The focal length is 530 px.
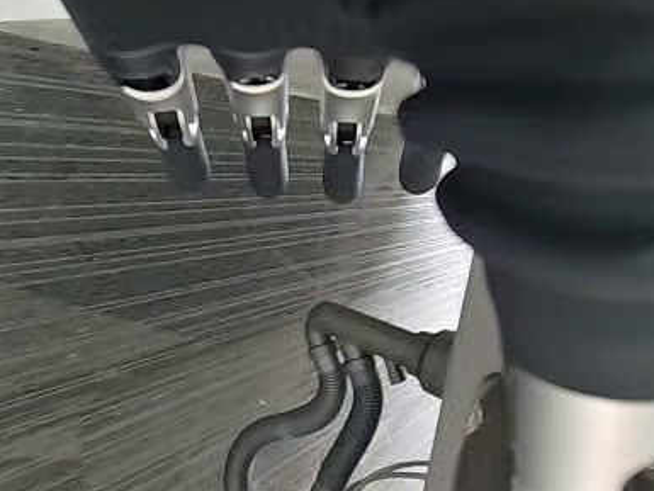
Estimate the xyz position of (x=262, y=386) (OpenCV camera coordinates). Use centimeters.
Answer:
(-12.5, 27.6, 101.9)

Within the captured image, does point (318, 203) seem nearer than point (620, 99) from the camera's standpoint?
No

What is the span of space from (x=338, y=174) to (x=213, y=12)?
0.101 meters

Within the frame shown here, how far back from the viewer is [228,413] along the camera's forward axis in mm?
970

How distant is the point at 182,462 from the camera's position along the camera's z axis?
92.0 cm

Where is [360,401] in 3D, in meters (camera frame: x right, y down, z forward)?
(0.044, 0.202, 0.666)

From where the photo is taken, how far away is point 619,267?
64mm

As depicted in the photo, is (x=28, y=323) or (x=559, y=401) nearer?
(x=559, y=401)

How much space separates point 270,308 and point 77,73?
0.492 m

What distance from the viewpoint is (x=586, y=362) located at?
71 millimetres

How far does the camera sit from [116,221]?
0.721m

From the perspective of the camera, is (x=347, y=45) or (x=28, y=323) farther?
(x=28, y=323)

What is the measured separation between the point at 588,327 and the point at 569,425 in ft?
0.057

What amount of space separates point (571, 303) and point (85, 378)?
2.578ft

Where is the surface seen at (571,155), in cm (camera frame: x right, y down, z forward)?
(2.8, -1.0, 6.0)

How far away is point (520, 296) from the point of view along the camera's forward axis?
0.076 m

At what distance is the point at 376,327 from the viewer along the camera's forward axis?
65.4 centimetres

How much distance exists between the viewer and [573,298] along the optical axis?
0.069 metres

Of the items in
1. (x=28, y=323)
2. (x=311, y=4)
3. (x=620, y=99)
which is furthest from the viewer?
(x=28, y=323)

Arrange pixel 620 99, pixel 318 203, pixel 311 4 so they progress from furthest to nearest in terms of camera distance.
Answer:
pixel 318 203
pixel 311 4
pixel 620 99

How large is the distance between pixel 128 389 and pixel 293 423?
0.255 m

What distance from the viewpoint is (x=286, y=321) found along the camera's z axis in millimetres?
1021
